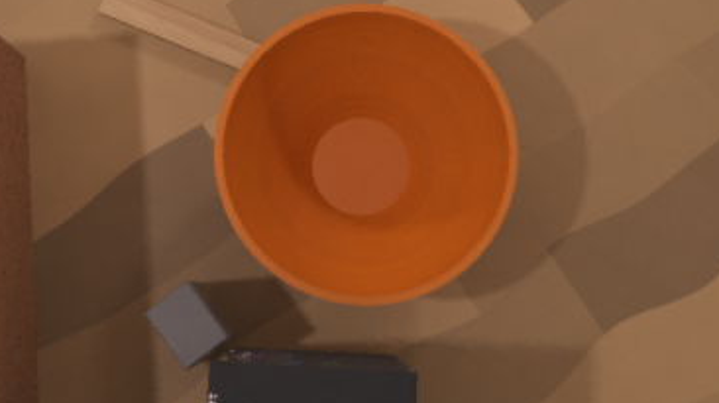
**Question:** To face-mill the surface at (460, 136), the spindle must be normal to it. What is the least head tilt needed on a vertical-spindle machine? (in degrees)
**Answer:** 55

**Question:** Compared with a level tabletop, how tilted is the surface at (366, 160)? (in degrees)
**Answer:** 0

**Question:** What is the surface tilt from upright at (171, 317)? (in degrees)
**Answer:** 90

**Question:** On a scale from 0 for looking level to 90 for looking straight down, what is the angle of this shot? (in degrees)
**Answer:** 85

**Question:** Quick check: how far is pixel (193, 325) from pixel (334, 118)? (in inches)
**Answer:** 5

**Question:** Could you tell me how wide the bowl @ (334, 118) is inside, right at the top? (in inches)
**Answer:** 5

